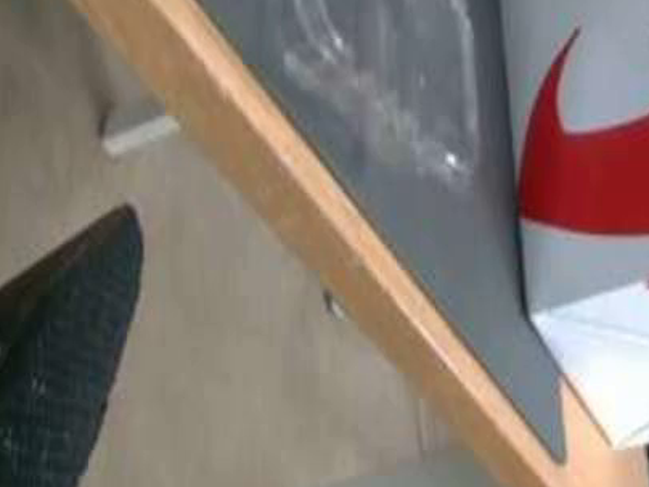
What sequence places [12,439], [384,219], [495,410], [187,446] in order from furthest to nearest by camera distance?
[187,446], [495,410], [384,219], [12,439]

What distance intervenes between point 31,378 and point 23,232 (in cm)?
118.1

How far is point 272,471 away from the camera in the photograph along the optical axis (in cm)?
164.2

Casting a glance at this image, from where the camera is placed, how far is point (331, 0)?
28.8cm

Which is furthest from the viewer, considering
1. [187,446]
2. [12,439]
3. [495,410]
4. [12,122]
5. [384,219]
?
[187,446]

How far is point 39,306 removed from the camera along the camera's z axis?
0.092 meters

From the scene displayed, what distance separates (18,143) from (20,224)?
0.094m

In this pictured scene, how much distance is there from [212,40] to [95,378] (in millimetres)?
131

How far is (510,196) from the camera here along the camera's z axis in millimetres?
444

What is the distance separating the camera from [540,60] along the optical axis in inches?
18.73

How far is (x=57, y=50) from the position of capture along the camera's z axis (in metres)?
1.301

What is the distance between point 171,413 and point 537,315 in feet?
3.530

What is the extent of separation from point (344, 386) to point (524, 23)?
4.897 feet

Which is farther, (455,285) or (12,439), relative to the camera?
(455,285)

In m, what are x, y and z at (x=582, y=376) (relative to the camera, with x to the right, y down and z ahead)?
(0.157, 0.060, 0.469)

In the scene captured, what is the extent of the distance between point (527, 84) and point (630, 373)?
0.478 ft

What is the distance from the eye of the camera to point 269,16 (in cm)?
24.6

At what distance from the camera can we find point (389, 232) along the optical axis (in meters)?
0.294

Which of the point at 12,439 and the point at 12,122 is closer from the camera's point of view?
the point at 12,439

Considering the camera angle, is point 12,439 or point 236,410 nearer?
point 12,439

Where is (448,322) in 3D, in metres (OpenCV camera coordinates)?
(0.053, 0.024, 0.328)

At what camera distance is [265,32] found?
24.5cm

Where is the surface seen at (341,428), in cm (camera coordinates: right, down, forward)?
(4.6, 32.5, 190.3)
